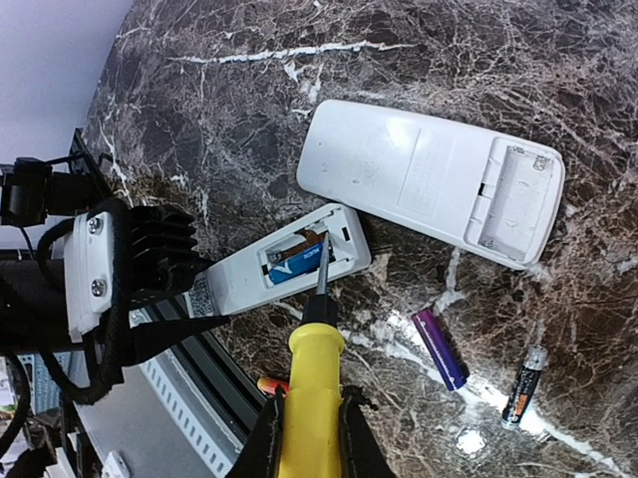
What depth would a depth sensor at the camera report for the point at (220, 211)? 25.2 cm
From where this photo was taken, how far away is the point at (471, 223)? 13.3 cm
The point at (243, 264) — depth? 20.5 cm
Identify whichever of the point at (472, 427) and the point at (255, 114) lies farther from the camera. The point at (255, 114)
Give the 3D distance separating the point at (472, 427) and the point at (243, 264). 16.0 cm
camera to the point at (491, 92) distance pls 14.1 cm
What depth would a depth sensor at the camera report for the point at (66, 176)? 38.2 cm
